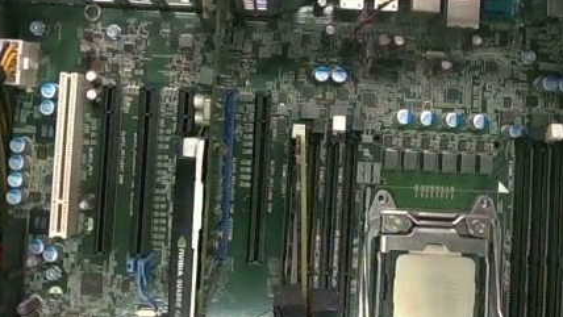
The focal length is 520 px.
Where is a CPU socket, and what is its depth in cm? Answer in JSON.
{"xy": [430, 292], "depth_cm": 27.4}
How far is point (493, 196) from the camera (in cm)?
28.5
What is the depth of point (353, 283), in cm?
28.0
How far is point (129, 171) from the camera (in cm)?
28.2
